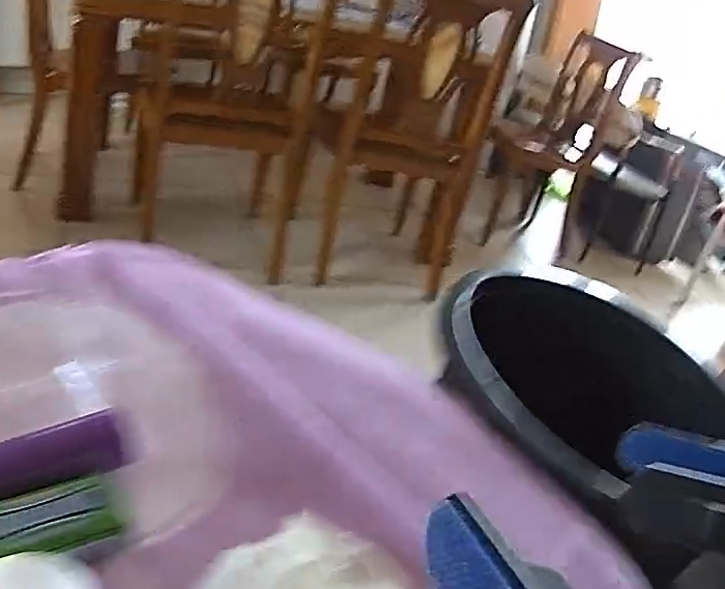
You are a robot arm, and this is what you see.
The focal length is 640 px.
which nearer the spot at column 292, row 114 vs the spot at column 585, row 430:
spot at column 585, row 430
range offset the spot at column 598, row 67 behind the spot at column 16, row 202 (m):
0.78
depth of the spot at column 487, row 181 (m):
3.20
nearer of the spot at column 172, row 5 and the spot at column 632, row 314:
spot at column 632, row 314
